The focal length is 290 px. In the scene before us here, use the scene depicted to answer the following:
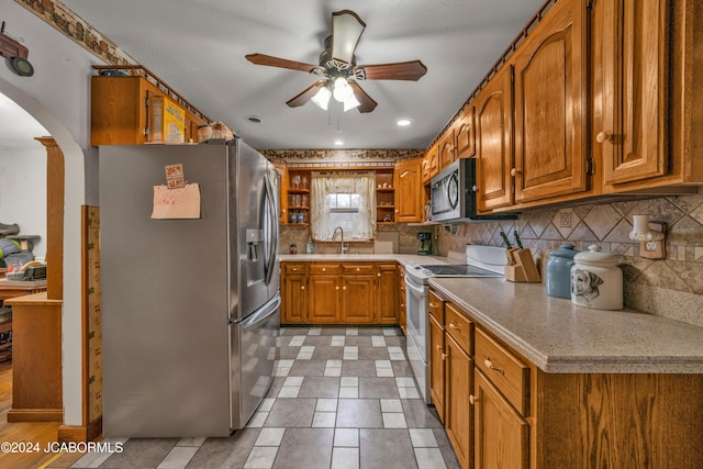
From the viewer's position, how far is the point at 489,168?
1.82 m

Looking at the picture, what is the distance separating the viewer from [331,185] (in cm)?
438

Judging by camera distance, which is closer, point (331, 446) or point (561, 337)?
point (561, 337)

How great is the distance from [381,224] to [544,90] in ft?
10.4

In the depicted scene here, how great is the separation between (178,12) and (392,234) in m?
3.43

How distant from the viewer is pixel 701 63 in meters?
0.72

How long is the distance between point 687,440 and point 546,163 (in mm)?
985

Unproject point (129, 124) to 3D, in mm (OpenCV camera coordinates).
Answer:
(-1340, -662, 1775)

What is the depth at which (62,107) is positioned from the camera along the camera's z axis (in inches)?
63.2

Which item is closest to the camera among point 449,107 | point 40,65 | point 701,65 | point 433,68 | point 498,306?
point 701,65

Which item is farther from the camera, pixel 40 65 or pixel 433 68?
pixel 433 68

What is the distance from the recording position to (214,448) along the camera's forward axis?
5.45 feet

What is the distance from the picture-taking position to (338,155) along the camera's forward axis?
14.5ft

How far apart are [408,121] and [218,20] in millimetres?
2070

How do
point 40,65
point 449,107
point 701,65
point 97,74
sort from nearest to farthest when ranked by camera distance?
point 701,65
point 40,65
point 97,74
point 449,107

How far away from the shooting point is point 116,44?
193 centimetres

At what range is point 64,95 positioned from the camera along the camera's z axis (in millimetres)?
1616

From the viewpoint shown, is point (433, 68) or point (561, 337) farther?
point (433, 68)

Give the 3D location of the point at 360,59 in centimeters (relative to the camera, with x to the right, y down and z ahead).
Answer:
(7, -126, 213)

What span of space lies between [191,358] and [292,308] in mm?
2098

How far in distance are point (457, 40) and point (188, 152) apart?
72.1 inches

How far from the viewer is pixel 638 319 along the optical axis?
1062mm

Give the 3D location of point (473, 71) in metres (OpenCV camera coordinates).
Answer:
(0.95, -1.26, 2.29)
